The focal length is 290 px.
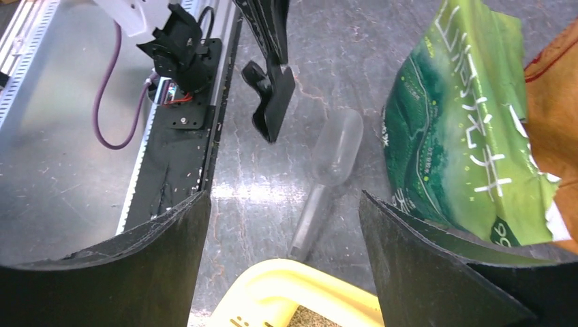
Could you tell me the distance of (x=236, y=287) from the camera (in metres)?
0.334

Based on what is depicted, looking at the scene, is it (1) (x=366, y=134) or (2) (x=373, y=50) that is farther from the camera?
(2) (x=373, y=50)

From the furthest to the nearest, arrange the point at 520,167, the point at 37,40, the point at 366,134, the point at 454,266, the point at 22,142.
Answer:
1. the point at 37,40
2. the point at 22,142
3. the point at 366,134
4. the point at 520,167
5. the point at 454,266

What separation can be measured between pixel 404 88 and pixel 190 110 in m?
0.362

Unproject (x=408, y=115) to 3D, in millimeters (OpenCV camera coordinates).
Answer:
(147, -60, 358)

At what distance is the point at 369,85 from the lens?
494 mm

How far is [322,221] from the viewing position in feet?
1.409

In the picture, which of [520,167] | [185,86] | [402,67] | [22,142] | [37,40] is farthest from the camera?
[37,40]

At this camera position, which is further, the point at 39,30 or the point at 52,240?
the point at 39,30

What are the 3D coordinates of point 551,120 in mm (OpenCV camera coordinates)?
(252, -42, 279)

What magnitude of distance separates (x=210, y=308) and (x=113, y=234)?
207 millimetres

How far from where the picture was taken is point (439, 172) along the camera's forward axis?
11.04 inches

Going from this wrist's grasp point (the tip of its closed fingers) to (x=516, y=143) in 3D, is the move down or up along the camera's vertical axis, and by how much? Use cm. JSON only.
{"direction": "up", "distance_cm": 3.4}

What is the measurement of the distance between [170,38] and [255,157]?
0.215m

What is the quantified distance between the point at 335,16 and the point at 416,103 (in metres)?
0.309

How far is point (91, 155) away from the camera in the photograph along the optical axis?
540 millimetres

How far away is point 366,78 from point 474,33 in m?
0.254

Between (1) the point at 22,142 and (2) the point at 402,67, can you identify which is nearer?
(2) the point at 402,67

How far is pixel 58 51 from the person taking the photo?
65.9cm

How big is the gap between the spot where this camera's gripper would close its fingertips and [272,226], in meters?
0.301

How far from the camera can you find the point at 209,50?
1.876ft

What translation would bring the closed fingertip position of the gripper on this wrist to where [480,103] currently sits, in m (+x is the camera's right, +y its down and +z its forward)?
(0.156, -0.066, 0.083)

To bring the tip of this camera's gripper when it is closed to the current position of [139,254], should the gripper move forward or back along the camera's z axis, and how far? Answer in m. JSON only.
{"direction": "back", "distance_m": 0.072}

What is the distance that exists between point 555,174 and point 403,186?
0.156 metres

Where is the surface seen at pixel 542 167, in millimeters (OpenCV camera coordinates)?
(280, 3, 319)

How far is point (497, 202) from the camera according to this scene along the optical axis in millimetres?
221

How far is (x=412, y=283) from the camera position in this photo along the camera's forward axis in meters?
0.087
